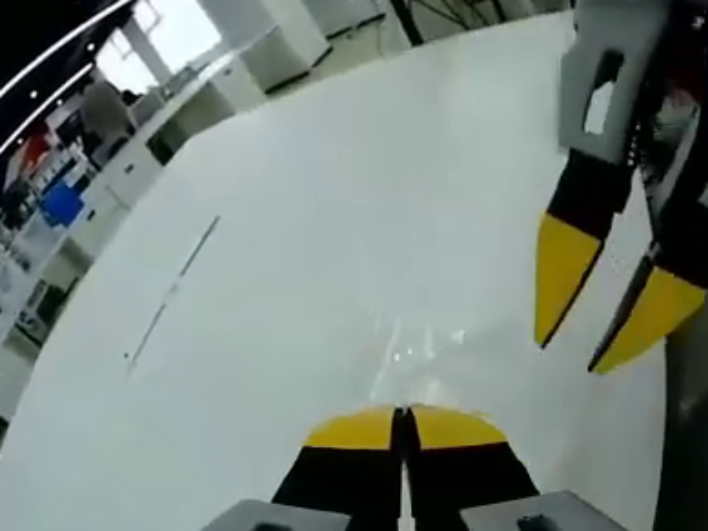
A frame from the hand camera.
the point at (261, 42) camera distance ... 3.846 m
the point at (170, 282) camera distance ... 0.552 m
the point at (255, 97) camera distance ... 3.153 m
